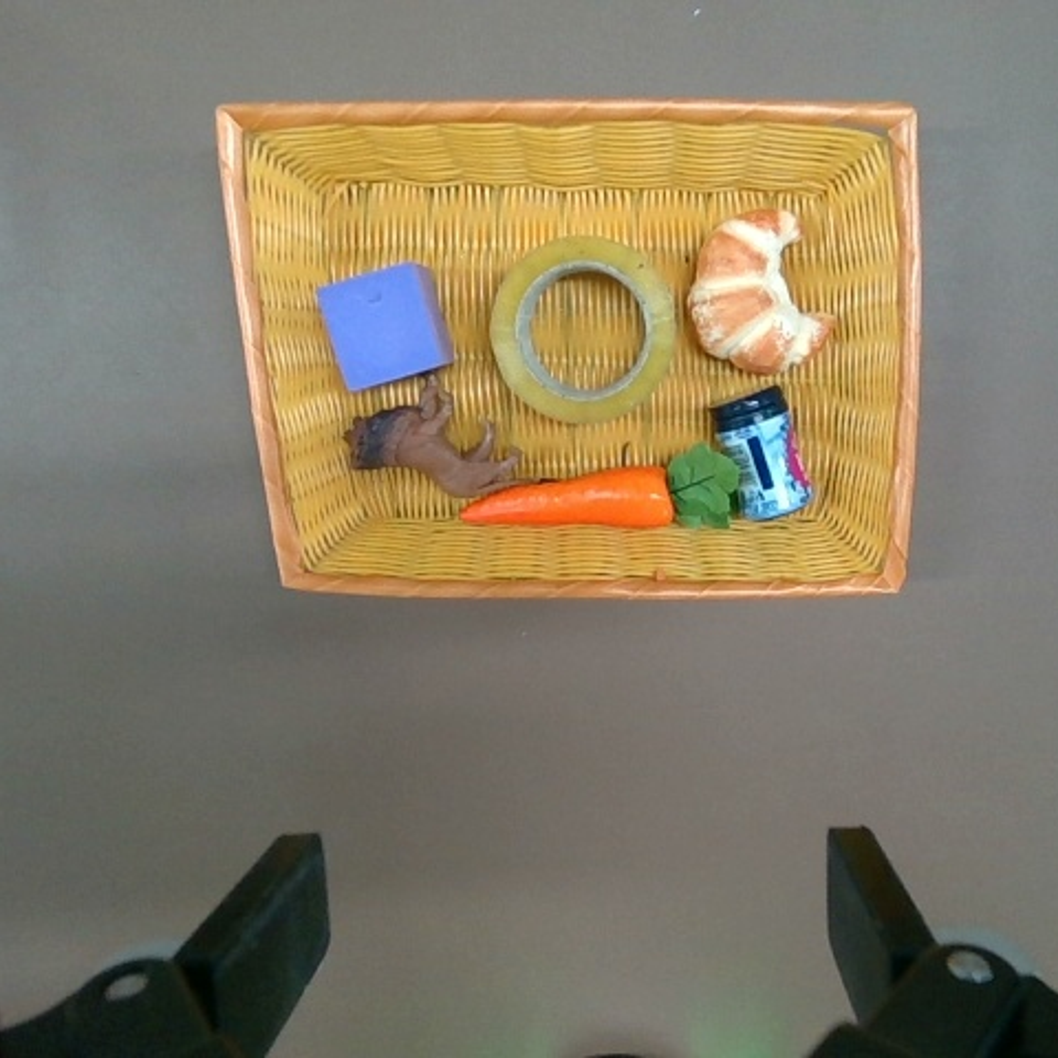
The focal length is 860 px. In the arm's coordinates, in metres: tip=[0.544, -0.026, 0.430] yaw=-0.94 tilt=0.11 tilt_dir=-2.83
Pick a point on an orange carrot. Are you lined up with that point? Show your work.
Orange carrot: at (627, 497)
Going straight down, the gripper lands at: (632, 493)
Offset right in the image ≈ -0.004 m
Offset up in the image ≈ -0.002 m
Image right, in the arm's axes = (cos(yaw), sin(yaw)) = (cos(-0.94), sin(-0.94)) = (0.590, -0.808)
Image up, in the arm's axes = (-sin(yaw), cos(yaw)) = (0.808, 0.590)
Move = offset right × image right + offset up × image up = -0.004 × (0.590, -0.808) + (-0.002) × (0.808, 0.590) = (-0.004, 0.002) m
Target = tip + move = (0.544, -0.026) + (-0.004, 0.002) = (0.540, -0.024) m
Length of the move = √((-0.004)² + 0.002²) = 0.004 m
Lined up (within 0.02 m)? 0.004 < 0.02, so yes
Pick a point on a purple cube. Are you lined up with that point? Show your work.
Purple cube: at (389, 329)
Going straight down, the gripper lands at: (632, 493)
Offset right in the image ≈ -0.139 m
Offset up in the image ≈ 0.104 m
Image right, in the arm's axes = (cos(yaw), sin(yaw)) = (cos(-0.94), sin(-0.94)) = (0.590, -0.808)
Image up, in the arm's axes = (-sin(yaw), cos(yaw)) = (0.808, 0.590)
Move = offset right × image right + offset up × image up = -0.139 × (0.590, -0.808) + 0.104 × (0.808, 0.590) = (0.002, 0.174) m
Target = tip + move = (0.544, -0.026) + (0.002, 0.174) = (0.546, 0.148) m
Length of the move = √(0.002² + 0.174²) = 0.174 m
Lined up (within 0.02 m)? 0.174 ≥ 0.02, so no
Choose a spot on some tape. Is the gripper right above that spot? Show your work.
Tape: at (574, 254)
Going straight down, the gripper lands at: (632, 493)
Offset right in the image ≈ -0.034 m
Offset up in the image ≈ 0.147 m
Image right, in the arm's axes = (cos(yaw), sin(yaw)) = (cos(-0.94), sin(-0.94)) = (0.590, -0.808)
Image up, in the arm's axes = (-sin(yaw), cos(yaw)) = (0.808, 0.590)
Move = offset right × image right + offset up × image up = -0.034 × (0.590, -0.808) + 0.147 × (0.808, 0.590) = (0.099, 0.114) m
Target = tip + move = (0.544, -0.026) + (0.099, 0.114) = (0.643, 0.088) m
Length of the move = √(0.099² + 0.114²) = 0.151 m
Lined up (within 0.02 m)? 0.151 ≥ 0.02, so no
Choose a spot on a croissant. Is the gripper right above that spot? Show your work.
Croissant: at (750, 325)
Going straight down, the gripper lands at: (632, 493)
Offset right in the image ≈ 0.072 m
Offset up in the image ≈ 0.104 m
Image right, in the arm's axes = (cos(yaw), sin(yaw)) = (cos(-0.94), sin(-0.94)) = (0.590, -0.808)
Image up, in the arm's axes = (-sin(yaw), cos(yaw)) = (0.808, 0.590)
Move = offset right × image right + offset up × image up = 0.072 × (0.590, -0.808) + 0.104 × (0.808, 0.590) = (0.127, 0.003) m
Target = tip + move = (0.544, -0.026) + (0.127, 0.003) = (0.671, -0.023) m
Length of the move = √(0.127² + 0.003²) = 0.127 m
Lined up (within 0.02 m)? 0.127 ≥ 0.02, so no
